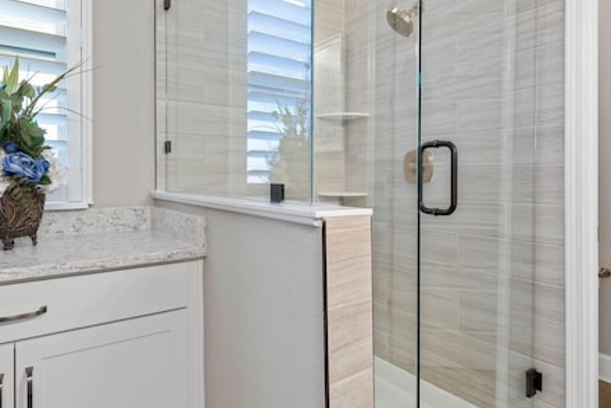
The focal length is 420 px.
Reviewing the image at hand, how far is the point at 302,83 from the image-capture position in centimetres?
115

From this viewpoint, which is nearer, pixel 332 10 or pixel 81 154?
pixel 332 10

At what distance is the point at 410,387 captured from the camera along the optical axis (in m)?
1.20

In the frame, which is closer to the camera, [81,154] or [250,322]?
[250,322]

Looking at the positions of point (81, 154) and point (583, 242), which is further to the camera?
point (81, 154)

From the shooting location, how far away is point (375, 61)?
157 cm

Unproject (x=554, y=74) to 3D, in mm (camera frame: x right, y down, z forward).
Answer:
(857, -448, 1417)

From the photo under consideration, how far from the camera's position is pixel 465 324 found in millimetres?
1483

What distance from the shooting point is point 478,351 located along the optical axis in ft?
4.94

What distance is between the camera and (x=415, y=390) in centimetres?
121

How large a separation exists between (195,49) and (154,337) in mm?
1076

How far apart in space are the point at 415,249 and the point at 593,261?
0.61 metres

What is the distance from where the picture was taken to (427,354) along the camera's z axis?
1333mm

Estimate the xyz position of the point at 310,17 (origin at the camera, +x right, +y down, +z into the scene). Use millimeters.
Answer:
(14, -515, 1135)

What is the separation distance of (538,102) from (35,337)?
1.75m

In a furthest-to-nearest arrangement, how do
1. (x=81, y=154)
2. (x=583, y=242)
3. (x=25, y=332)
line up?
(x=81, y=154)
(x=583, y=242)
(x=25, y=332)

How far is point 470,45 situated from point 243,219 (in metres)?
0.98

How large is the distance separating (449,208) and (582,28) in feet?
2.38

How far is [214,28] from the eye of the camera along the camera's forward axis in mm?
1509

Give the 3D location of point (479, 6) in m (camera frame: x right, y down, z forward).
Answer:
(0.61, -0.69, 1.43)

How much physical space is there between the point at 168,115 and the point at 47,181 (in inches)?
23.4

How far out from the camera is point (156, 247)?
144cm

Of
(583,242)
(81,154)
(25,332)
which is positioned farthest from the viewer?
(81,154)
